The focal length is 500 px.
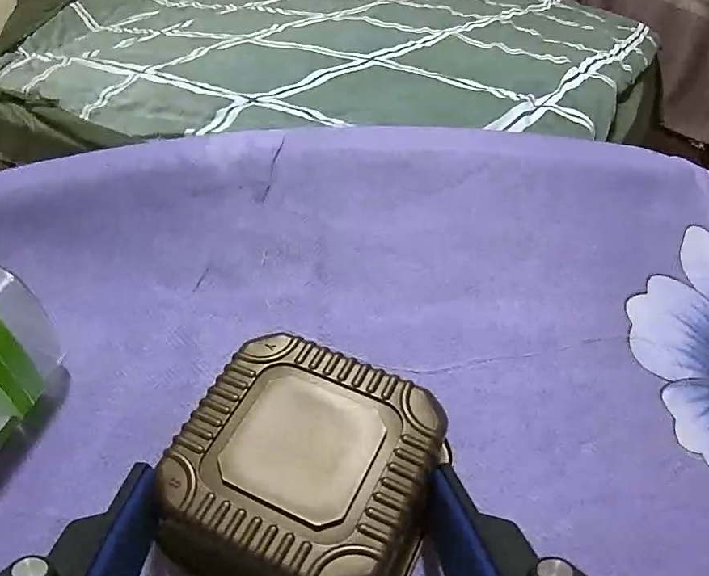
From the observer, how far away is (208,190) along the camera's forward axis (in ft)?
0.664

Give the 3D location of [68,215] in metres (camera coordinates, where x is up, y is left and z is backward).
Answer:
(0.037, 0.130, -0.201)

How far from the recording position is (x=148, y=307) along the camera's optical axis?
0.562ft

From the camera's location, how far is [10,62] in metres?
1.141

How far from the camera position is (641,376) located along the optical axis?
5.99 inches

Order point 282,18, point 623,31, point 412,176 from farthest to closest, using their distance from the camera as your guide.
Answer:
1. point 623,31
2. point 282,18
3. point 412,176

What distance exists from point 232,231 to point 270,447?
4.24 inches

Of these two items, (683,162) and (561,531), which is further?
(683,162)

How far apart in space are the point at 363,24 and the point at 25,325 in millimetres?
1162

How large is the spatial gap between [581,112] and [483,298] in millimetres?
673

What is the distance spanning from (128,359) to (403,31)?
108.5 cm

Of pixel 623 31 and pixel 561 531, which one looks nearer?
pixel 561 531

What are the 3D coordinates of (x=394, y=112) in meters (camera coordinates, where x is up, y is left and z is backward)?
(0.246, -0.059, -0.667)

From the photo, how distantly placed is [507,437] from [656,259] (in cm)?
11.7

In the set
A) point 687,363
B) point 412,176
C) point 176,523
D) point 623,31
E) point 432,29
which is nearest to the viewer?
point 176,523

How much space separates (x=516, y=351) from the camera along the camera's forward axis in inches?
6.26

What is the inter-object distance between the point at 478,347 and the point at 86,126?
873 millimetres

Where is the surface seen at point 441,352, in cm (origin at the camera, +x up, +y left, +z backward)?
(-2.0, -2.8, -15.8)

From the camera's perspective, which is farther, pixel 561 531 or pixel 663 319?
pixel 663 319

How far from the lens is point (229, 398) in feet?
0.385

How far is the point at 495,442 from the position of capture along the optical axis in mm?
136

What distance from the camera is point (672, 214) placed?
0.677ft

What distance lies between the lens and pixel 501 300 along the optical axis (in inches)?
6.82
